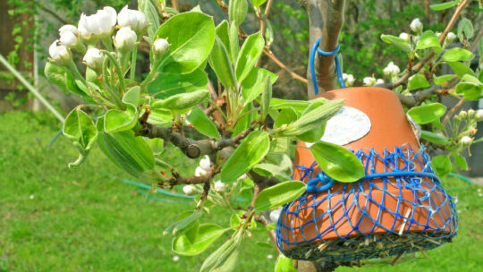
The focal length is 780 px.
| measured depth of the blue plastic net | 23.7 in |
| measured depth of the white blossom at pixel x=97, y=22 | 18.6 in |
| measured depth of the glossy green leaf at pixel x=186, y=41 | 19.9 in |
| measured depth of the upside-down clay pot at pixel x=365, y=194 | 23.9 in |
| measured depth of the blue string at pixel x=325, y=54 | 26.6 in |
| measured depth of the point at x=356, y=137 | 25.4 in |
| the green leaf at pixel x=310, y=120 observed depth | 20.3 in |
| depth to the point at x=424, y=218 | 23.8 in |
